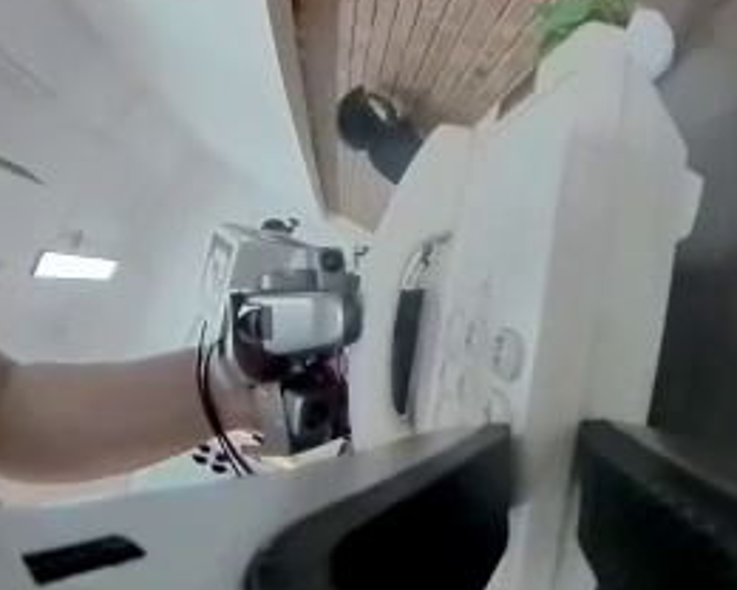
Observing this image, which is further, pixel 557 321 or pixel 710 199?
pixel 710 199

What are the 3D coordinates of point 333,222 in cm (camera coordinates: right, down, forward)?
(-40.0, -77.1, 481.1)

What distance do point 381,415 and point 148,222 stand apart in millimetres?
5222

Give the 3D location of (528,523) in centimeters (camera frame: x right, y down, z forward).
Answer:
(3.8, 6.3, 10.6)

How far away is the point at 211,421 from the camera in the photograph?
36.7cm

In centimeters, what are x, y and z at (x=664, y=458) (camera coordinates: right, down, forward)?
(5.5, 3.5, 6.9)

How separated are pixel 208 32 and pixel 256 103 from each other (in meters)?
0.521

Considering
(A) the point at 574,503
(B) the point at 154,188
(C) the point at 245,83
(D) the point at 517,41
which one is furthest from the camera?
(B) the point at 154,188

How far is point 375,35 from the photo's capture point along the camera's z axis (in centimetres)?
114.0

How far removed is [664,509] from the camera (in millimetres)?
62

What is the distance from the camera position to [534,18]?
72.2 centimetres

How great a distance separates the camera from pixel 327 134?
7.656 feet

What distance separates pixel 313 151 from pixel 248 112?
53.5 cm

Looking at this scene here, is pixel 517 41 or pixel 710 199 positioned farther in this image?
pixel 517 41

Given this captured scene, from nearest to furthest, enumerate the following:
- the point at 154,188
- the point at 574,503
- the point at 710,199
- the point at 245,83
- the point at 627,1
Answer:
the point at 574,503 < the point at 710,199 < the point at 627,1 < the point at 245,83 < the point at 154,188

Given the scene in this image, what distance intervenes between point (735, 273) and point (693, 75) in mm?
162

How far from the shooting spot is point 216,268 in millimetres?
311

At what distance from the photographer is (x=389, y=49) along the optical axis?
117.2 cm

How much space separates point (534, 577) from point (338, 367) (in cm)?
21.0

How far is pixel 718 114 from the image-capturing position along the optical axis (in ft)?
0.505

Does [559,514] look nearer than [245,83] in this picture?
Yes

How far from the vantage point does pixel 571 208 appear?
0.103 m

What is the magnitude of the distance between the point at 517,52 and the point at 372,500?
3.407 ft
